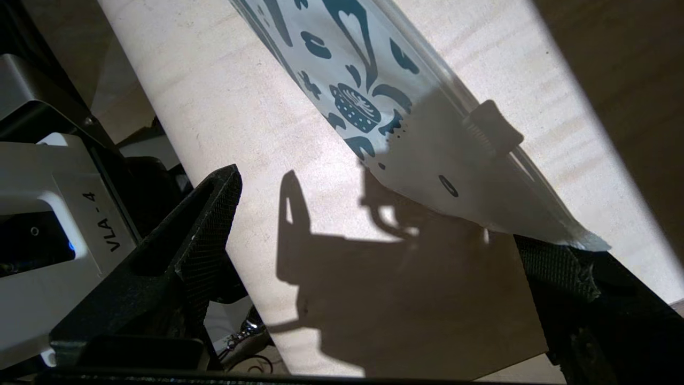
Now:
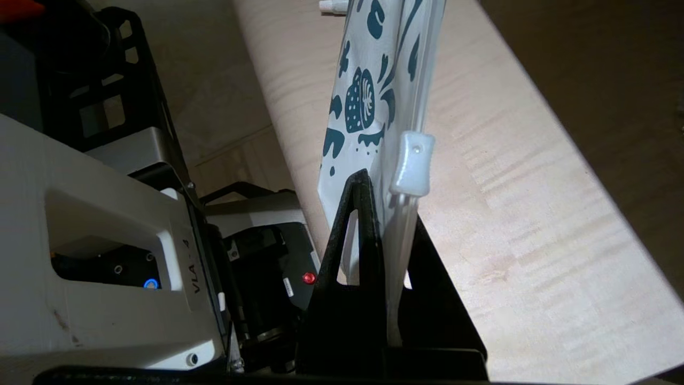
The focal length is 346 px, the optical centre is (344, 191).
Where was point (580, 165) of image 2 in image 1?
[536, 43]
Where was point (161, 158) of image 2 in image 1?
[32, 95]
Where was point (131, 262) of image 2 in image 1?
[47, 222]
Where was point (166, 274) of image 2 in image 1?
[68, 240]
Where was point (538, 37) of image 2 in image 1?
out of view
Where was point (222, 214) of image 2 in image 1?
hidden
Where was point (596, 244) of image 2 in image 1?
[548, 167]
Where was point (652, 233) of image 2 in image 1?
[633, 142]
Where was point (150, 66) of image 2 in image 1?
out of view
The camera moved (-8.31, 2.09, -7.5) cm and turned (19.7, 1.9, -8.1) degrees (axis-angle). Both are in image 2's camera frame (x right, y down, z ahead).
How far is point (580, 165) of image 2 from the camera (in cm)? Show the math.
Same point in image 1: (536, 43)
Lens distortion: small
Corrected for the turn = (536, 43) rotated by (-19.7, -1.9, 8.1) degrees = (518, 196)
Parallax in x = 518 - 580 = -62 px
Pixels from centre = 518 - 344 = 174 px
Depth = (focal length · move right - pixels from centre · move ahead) / parallax = (346 · (-8.31) - 174 · (-7.5)) / (-62) = (-2875.26 - (-1305)) / (-62) = -1570.26 / (-62) = 25.3 cm
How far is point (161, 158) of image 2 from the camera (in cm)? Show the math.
Same point in image 1: (32, 95)
Lens distortion: small
Corrected for the turn = (32, 95) rotated by (-19.7, -1.9, 8.1) degrees = (37, 173)
Parallax in x = 37 - 161 = -124 px
Pixels from centre = 37 - 344 = -307 px
Depth = (focal length · move right - pixels from centre · move ahead) / parallax = (346 · (-8.31) - (-307) · (-7.5)) / (-124) = (-2875.26 - 2302.5) / (-124) = -5177.76 / (-124) = 41.8 cm
